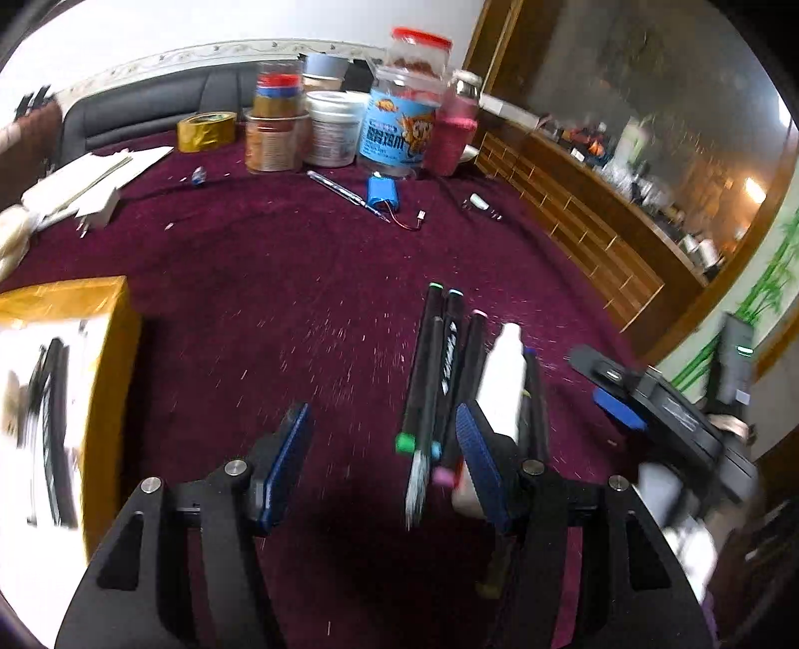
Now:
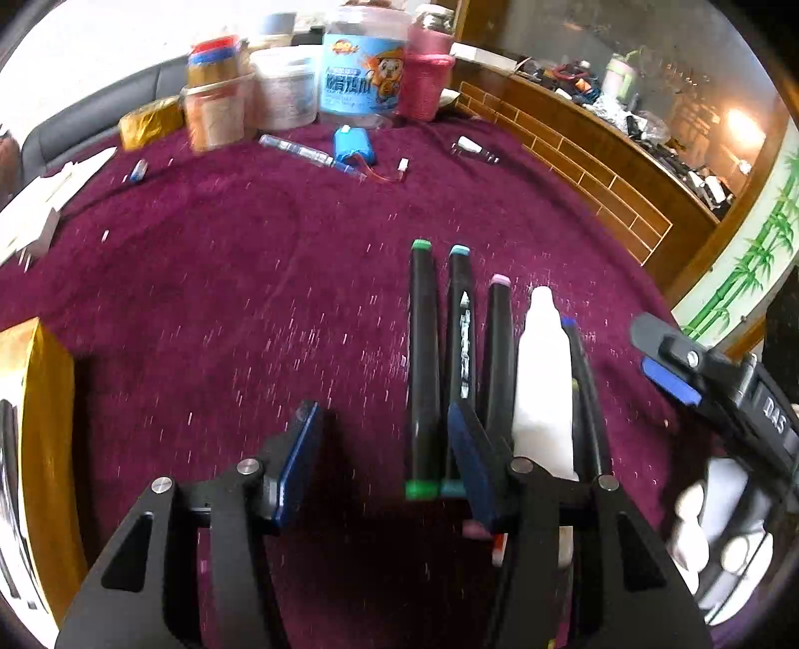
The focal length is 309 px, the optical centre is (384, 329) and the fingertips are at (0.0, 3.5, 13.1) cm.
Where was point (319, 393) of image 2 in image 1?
[342, 372]
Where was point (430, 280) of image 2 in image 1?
[429, 307]
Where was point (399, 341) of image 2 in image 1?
[401, 346]
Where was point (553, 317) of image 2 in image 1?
[517, 346]
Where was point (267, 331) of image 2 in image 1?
[308, 324]
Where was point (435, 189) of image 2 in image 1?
[444, 238]
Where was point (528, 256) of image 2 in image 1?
[509, 301]
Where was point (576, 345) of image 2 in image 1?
[532, 368]
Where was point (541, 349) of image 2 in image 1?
[503, 368]
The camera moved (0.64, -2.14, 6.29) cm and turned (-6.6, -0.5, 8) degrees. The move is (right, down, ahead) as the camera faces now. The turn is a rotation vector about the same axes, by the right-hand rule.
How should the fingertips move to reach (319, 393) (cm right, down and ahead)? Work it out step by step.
Match in image 1: (342, 372)
Lens distortion: small
With the camera's turn undone = (342, 372) rotated by (6.6, 0.5, -8) degrees = (349, 341)
Disparity in y = 341 - 393 = -52 px
Pixels from centre = 341 - 329 = 12 px
Depth = (focal length * move down - pixels from centre * move ahead) / disparity = (309 * (-2.14) - 12 * 6.29) / (-52) = (-661.26 - 75.48) / (-52) = -736.74 / (-52) = 14.2 cm
Right of the camera = (x - centre x) * depth / focal length = (319 - 384) * 14.2 / 309 = -3.0 cm
Down from the camera = (y - centre y) * depth / focal length = (393 - 329) * 14.2 / 309 = 2.9 cm
Offset = (right, down, depth) - fingertips = (-3.0, 2.9, 14.2) - (0.0, 3.5, 13.1) = (-3.0, -0.6, 1.1) cm
Would the fingertips close on that exact spot? maybe
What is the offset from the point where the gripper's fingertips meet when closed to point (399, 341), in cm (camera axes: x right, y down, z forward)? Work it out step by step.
Match in image 1: (401, 346)
Lens distortion: small
With the camera's turn undone = (401, 346) rotated by (6.6, 0.5, -8) degrees = (403, 308)
Disparity in y = 308 - 341 = -33 px
Pixels from centre = 308 - 329 = -21 px
Depth = (focal length * move down - pixels from centre * move ahead) / disparity = (309 * (-2.14) - (-21) * 6.29) / (-33) = (-661.26 - (-132.09)) / (-33) = -529.17 / (-33) = 16.0 cm
Right of the camera = (x - centre x) * depth / focal length = (399 - 384) * 16.0 / 309 = 0.8 cm
Down from the camera = (y - centre y) * depth / focal length = (341 - 329) * 16.0 / 309 = 0.6 cm
Offset = (right, down, depth) - fingertips = (0.8, 0.6, 16.0) - (0.0, 3.5, 13.1) = (0.8, -2.9, 2.9) cm
Would the fingertips close on that exact spot? no
